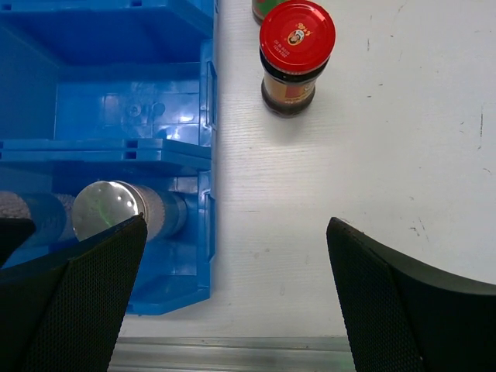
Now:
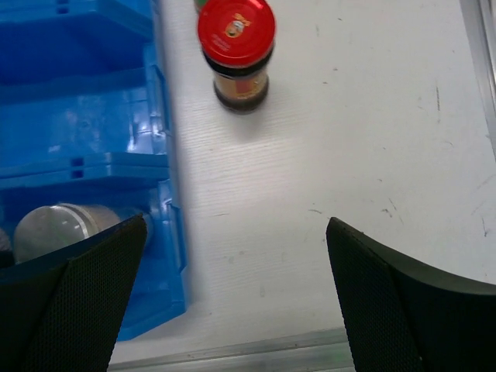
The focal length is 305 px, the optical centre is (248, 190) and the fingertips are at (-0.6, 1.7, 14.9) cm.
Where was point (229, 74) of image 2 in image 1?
[283, 78]
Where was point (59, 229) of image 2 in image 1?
[113, 204]
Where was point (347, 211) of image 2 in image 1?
[374, 224]
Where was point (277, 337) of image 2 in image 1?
[290, 336]
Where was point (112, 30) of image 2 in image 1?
[177, 25]
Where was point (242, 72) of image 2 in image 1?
[295, 79]
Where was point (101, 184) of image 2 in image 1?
[150, 168]
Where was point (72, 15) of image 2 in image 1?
[143, 9]
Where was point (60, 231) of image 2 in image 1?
[114, 205]
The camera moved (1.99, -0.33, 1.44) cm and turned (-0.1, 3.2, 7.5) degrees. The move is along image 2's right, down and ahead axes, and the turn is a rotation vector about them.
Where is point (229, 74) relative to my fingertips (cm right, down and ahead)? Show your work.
Same point in image 1: (283, 78)
Lens distortion: small
Without the rotation = (283, 78) rotated by (0.1, -3.2, -7.5) degrees = (251, 75)
Disparity in x = 251 - 229 = 22 px
Pixels from centre = 251 - 248 = 3 px
Depth = (focal length · move right - pixels from centre · move ahead) / disparity = (305 · 1.99 - 3 · 1.44) / 22 = (606.95 - 4.32) / 22 = 602.63 / 22 = 27.4 cm
Right of the camera ≈ -1.7 cm
Down from the camera ≈ -10.6 cm
Offset = (right, down, depth) - fingertips = (-1.7, -10.6, 27.4) - (-0.6, 1.7, 14.9) = (-1.1, -12.3, 12.5) cm
Between the fingers? no
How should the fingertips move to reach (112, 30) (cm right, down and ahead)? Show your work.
Same point in image 1: (177, 25)
Lens distortion: small
Without the rotation = (177, 25) rotated by (0.1, -3.2, -7.5) degrees = (137, 34)
Disparity in x = 137 - 112 = 25 px
Pixels from centre = 137 - 248 = -111 px
Depth = (focal length · move right - pixels from centre · move ahead) / disparity = (305 · 1.99 - (-111) · 1.44) / 25 = (606.95 - (-159.84)) / 25 = 766.79 / 25 = 30.7 cm
Right of the camera ≈ -13.9 cm
Down from the camera ≈ -16.4 cm
Offset = (right, down, depth) - fingertips = (-13.9, -16.4, 30.7) - (-0.6, 1.7, 14.9) = (-13.3, -18.1, 15.8) cm
Between the fingers? no
